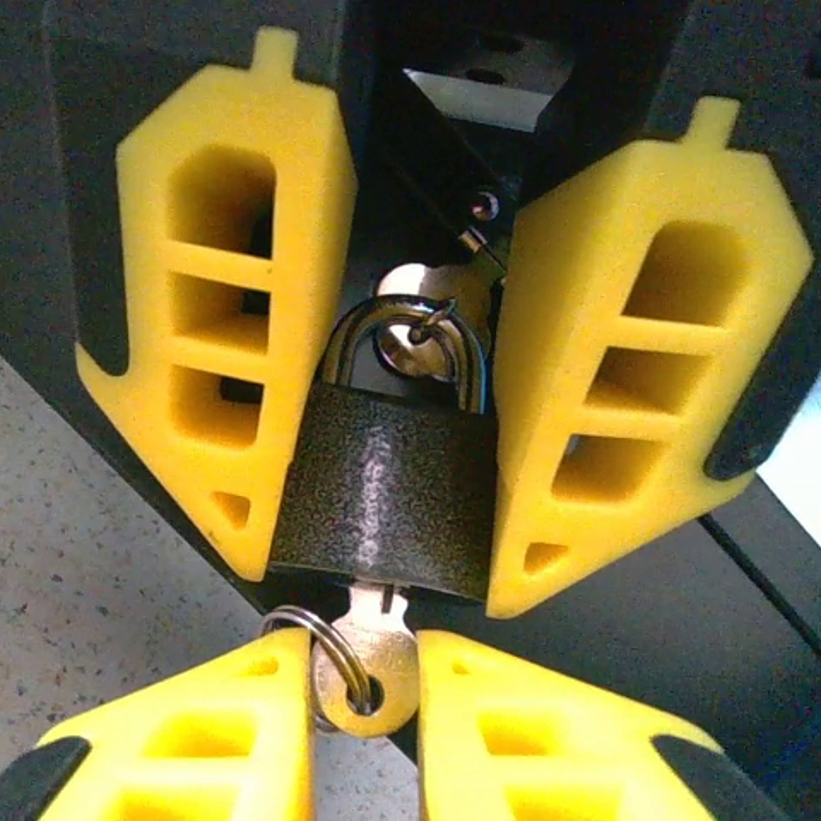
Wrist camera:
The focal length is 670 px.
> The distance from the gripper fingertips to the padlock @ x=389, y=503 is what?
Approx. 24mm
